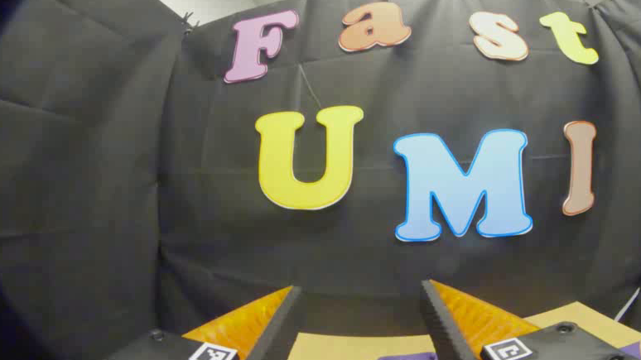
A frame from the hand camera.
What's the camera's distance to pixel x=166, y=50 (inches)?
41.3
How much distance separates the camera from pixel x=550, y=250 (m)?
0.574
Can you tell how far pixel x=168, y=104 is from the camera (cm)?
107.9
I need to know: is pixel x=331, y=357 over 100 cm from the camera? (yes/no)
No
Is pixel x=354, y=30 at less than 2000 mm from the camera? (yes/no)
Yes
